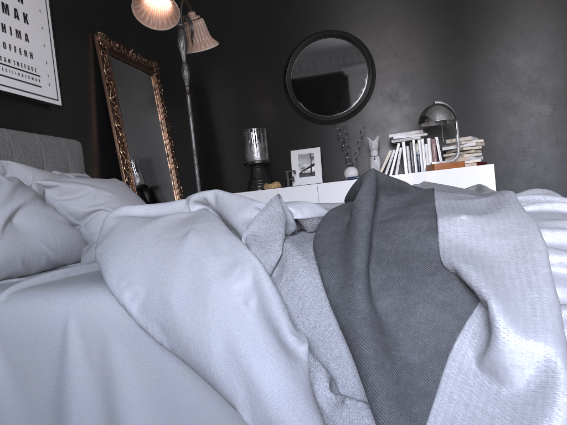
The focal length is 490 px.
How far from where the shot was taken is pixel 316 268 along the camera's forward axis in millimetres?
1149

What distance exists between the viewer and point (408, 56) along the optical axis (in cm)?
474

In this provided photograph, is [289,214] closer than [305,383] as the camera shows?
No

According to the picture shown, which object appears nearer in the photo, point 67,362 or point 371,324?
point 371,324

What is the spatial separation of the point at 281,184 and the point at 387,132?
119cm

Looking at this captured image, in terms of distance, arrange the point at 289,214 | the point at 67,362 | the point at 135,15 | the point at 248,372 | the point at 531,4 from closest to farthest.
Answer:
the point at 248,372, the point at 67,362, the point at 289,214, the point at 135,15, the point at 531,4

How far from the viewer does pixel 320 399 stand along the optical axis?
2.96ft

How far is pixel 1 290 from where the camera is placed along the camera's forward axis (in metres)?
1.45

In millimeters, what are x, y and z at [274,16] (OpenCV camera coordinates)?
(-93, -2091, 4993)

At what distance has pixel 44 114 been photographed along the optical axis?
10.2 feet

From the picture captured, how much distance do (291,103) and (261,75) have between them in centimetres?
45

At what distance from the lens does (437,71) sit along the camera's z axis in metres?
4.70

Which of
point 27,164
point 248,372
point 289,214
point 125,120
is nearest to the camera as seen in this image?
point 248,372

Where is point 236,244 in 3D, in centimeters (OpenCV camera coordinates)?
(-12, 6, 126)

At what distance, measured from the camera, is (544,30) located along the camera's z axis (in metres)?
4.48

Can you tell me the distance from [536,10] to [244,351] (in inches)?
187

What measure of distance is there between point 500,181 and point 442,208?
384cm

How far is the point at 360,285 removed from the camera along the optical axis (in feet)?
3.30

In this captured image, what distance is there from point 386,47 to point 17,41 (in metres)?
3.26

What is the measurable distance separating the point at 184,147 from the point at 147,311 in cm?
419

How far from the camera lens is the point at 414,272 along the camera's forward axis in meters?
1.04

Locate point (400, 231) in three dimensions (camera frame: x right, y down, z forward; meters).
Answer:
(0.28, 0.02, 1.16)

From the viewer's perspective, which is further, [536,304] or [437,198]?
[437,198]
